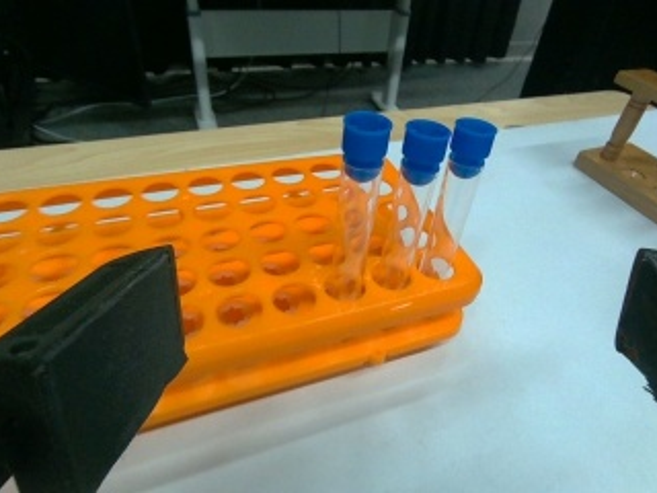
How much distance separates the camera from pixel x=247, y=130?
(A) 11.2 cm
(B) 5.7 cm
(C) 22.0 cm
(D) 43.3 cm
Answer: (D)
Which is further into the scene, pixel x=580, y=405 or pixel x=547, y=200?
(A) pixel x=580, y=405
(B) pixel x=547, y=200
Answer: (B)
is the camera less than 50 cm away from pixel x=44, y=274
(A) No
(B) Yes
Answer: (B)
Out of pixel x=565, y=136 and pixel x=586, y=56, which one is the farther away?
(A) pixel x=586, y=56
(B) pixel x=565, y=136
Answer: (A)
